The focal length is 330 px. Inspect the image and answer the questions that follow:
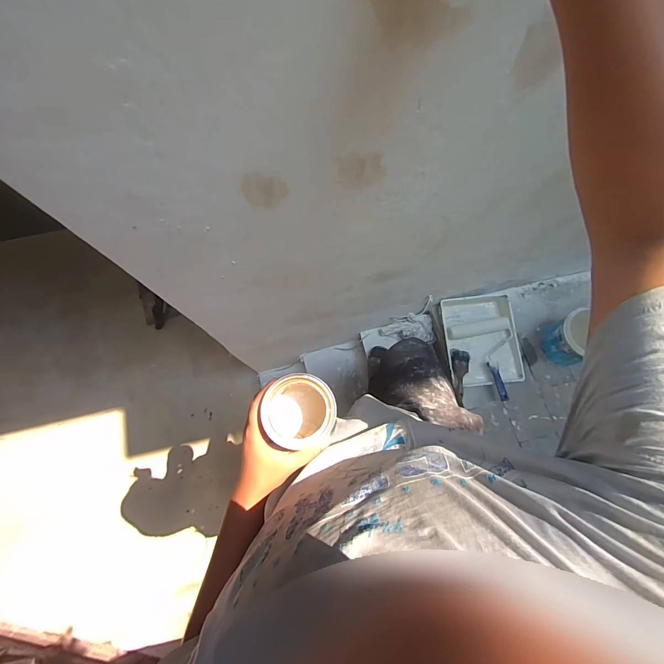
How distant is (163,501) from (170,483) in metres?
0.09

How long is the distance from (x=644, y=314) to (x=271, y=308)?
880 mm

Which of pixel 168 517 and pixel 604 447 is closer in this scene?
pixel 604 447

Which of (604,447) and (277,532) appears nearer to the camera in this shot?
(604,447)

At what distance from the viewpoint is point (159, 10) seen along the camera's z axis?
308 mm

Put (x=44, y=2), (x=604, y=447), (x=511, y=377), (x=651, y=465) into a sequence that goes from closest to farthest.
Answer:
(x=651, y=465), (x=604, y=447), (x=44, y=2), (x=511, y=377)

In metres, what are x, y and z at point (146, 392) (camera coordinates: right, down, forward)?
(-1.062, 0.347, 1.905)

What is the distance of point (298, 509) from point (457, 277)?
108.9 cm

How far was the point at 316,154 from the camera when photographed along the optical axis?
508 millimetres

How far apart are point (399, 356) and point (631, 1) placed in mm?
737

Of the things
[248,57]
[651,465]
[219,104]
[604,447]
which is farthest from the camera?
[219,104]

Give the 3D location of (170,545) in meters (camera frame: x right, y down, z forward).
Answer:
(-0.841, 1.111, 1.731)

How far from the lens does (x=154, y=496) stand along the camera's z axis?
1765 millimetres

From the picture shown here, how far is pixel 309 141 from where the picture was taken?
1.585ft

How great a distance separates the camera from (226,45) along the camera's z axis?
1.150ft

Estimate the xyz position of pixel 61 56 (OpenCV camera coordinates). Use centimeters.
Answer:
(-25.7, -26.3, 31.7)

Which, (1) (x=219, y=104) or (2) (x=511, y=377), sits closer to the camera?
(1) (x=219, y=104)

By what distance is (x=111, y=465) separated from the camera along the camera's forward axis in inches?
70.89

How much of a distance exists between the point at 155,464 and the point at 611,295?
2.11 meters

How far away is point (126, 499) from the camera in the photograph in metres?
1.78

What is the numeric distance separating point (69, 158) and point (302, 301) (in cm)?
68.4

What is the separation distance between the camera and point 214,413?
76.08 inches

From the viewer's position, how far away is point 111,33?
1.023 ft
